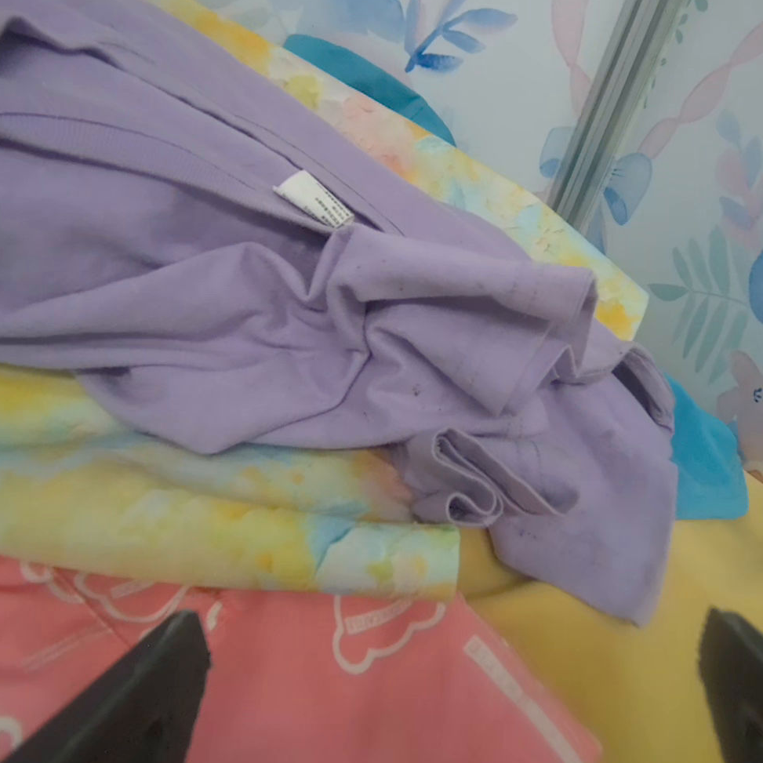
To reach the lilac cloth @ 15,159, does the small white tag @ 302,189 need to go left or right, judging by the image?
Left
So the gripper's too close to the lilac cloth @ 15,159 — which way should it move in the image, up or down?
Down
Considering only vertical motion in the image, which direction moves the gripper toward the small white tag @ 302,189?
Up
